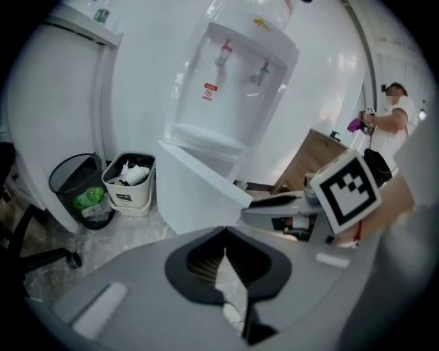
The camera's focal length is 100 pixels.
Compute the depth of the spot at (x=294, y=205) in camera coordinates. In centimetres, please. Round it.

12

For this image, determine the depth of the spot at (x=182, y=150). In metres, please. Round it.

0.26

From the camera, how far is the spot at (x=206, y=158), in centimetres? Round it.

35

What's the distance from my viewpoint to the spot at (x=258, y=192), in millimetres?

973

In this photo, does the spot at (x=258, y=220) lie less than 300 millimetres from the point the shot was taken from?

Yes

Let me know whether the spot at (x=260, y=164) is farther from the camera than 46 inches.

No

